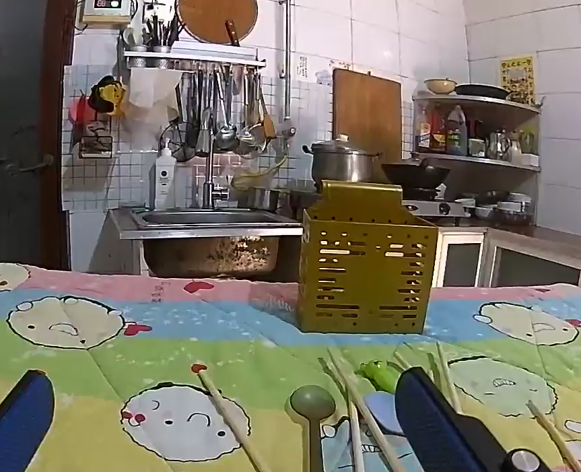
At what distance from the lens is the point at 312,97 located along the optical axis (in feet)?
6.251

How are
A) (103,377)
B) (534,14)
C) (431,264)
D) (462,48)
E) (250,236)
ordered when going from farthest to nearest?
(462,48)
(534,14)
(250,236)
(431,264)
(103,377)

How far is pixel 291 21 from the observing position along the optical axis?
179.3 cm

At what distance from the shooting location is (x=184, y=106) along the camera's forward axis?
1595 mm

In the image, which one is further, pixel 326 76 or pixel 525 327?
pixel 326 76

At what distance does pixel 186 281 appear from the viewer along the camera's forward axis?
0.589 m

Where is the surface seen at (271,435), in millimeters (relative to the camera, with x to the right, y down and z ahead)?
(-10, 139, 267)

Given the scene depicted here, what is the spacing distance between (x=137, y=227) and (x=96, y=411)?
939 millimetres

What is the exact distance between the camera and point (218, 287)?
57.1 centimetres

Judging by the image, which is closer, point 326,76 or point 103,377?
point 103,377

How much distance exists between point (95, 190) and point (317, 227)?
4.463 feet

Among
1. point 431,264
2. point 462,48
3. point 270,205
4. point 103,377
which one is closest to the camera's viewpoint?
point 103,377

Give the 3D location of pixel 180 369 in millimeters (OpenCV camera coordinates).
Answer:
(-96, 119, 346)

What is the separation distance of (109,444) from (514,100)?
8.401 feet

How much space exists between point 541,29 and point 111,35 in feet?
7.382

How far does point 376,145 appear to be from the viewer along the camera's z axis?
6.831 feet

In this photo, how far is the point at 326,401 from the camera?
30.7 cm

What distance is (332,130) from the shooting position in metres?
1.984

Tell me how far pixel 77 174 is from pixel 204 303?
1.269 m

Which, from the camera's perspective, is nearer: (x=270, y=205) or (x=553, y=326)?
(x=553, y=326)

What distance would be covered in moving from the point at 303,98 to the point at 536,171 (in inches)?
53.43

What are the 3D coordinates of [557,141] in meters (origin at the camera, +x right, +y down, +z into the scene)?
(1.479, -0.524, 1.896)

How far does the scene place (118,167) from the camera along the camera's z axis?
5.108ft
